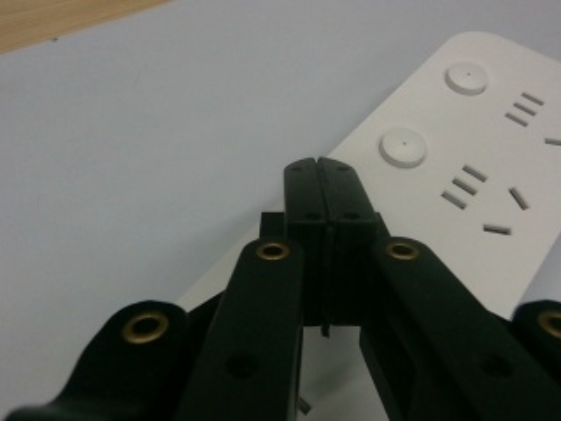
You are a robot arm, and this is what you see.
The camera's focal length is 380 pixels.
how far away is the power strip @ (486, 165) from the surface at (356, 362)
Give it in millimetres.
About 75 millimetres, straight-line.

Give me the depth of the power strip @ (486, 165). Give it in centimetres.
I'd say 12 centimetres.

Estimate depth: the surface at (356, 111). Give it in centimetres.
Somewhere near 17 centimetres.

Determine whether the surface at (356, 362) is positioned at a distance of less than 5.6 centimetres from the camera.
No.

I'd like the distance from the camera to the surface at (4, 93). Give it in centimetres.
Roughly 19 centimetres.

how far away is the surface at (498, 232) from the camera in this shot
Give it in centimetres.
11 centimetres from the camera.

